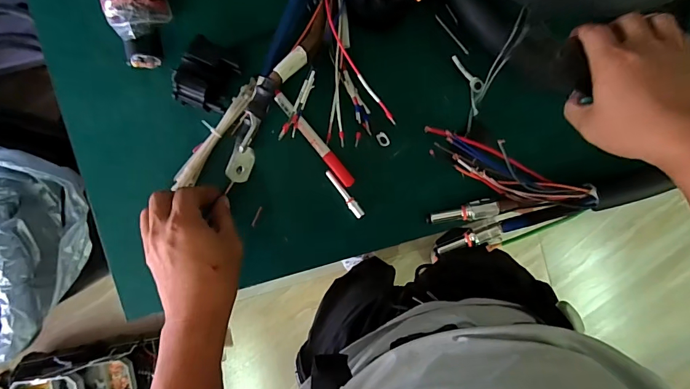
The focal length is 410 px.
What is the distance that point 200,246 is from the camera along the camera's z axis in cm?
33.3

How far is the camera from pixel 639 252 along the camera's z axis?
4.092ft

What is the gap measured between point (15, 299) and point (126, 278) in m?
0.45

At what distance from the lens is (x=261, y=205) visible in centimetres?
41.2

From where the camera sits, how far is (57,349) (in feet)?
4.14

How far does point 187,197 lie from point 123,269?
0.399ft

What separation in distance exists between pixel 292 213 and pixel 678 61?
1.114 ft

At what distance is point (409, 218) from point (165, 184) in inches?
9.77

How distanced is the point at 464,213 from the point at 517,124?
0.11 meters

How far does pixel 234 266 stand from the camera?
0.35m

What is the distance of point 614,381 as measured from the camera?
0.29 m

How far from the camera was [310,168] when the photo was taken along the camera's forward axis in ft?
1.35

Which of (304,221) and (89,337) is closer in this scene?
(304,221)

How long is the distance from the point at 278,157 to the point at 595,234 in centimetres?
130.2

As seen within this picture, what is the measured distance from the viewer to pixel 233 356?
4.052 ft

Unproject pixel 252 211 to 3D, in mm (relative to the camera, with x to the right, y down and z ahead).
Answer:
(-94, 17, 411)

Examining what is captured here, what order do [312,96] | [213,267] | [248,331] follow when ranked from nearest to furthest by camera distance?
[213,267] < [312,96] < [248,331]

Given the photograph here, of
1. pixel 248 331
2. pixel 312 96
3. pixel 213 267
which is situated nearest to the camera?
pixel 213 267

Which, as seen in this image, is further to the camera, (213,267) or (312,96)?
(312,96)

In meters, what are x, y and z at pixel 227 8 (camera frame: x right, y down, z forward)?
(-0.118, -0.186, 0.407)

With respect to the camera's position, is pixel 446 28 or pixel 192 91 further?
pixel 446 28

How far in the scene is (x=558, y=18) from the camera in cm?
37.1

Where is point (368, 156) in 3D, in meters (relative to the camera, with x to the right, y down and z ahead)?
(0.024, -0.038, 0.414)
